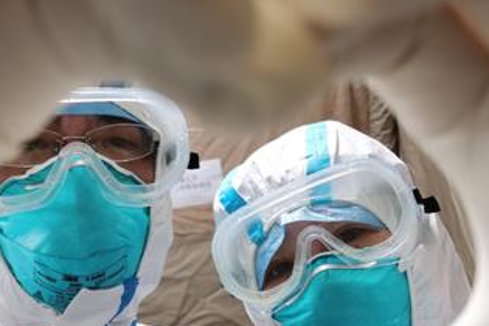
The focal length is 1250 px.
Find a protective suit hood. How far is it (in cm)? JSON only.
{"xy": [336, 149], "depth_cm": 112.5}
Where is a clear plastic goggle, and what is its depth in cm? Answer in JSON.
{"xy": [95, 145], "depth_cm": 106.3}
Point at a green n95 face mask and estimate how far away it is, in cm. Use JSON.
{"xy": [70, 238], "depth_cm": 99.3}
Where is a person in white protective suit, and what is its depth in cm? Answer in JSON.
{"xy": [72, 253], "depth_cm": 99.6}
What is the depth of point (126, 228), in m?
1.03
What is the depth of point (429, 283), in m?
1.06
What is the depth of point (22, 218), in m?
0.99
